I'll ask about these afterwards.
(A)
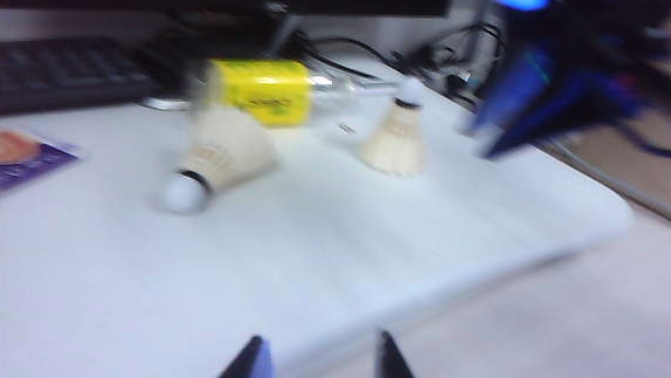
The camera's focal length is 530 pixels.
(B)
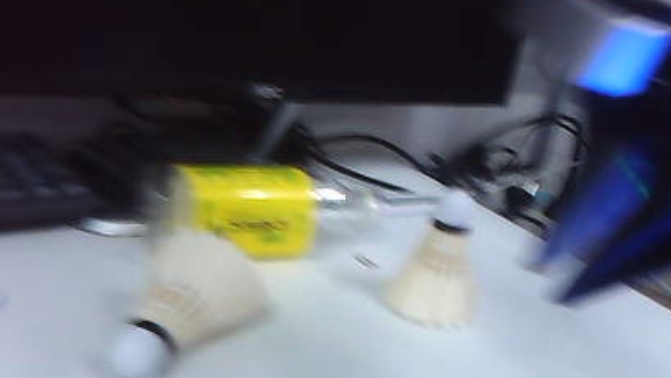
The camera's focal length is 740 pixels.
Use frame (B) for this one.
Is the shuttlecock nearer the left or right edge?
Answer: Left
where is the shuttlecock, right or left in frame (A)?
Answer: Left
